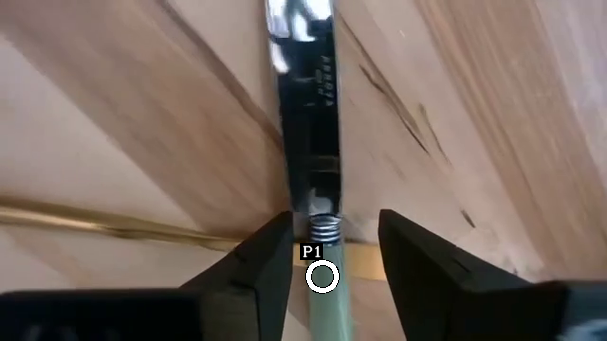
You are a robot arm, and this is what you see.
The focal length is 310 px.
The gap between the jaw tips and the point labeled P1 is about 0.9 inches.
